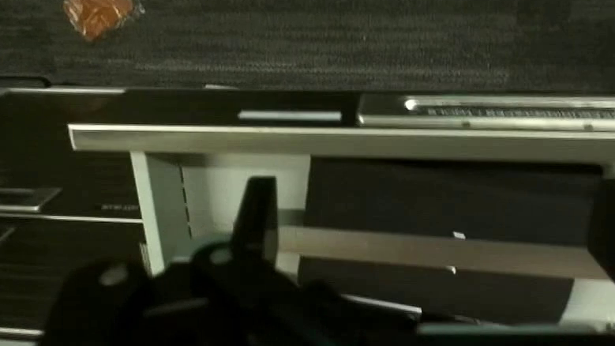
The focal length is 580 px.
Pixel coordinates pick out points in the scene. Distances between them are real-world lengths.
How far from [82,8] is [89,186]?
0.751 m

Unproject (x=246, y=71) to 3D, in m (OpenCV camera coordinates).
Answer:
(-0.136, -0.230, 1.317)

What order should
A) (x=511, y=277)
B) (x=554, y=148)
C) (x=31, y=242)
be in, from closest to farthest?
1. (x=554, y=148)
2. (x=511, y=277)
3. (x=31, y=242)

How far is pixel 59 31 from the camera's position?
1370 millimetres

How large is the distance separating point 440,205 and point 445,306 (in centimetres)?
9.0

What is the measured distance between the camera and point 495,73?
121.6 cm

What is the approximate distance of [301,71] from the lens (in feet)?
4.240

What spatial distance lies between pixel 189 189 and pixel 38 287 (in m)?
0.184

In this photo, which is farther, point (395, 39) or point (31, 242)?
point (395, 39)

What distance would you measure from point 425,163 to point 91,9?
1.155 metres

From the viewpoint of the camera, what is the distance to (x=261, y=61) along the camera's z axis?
130.2cm

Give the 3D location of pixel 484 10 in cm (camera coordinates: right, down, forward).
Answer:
(36.1, -33.1, 116.8)

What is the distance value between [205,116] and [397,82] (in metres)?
0.929

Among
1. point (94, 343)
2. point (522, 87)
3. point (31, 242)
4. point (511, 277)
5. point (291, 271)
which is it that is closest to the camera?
point (94, 343)

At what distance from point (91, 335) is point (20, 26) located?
4.889ft

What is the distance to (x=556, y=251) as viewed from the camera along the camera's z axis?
401 mm

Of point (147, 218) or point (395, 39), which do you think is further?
point (395, 39)

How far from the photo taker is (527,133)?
357 mm

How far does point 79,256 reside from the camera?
58.3 centimetres

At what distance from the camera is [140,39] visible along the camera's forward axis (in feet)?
4.388

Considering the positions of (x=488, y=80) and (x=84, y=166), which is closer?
(x=84, y=166)

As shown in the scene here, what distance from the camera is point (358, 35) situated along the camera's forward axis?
4.057ft

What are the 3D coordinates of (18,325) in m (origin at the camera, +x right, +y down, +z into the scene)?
(-0.236, 0.125, 0.485)
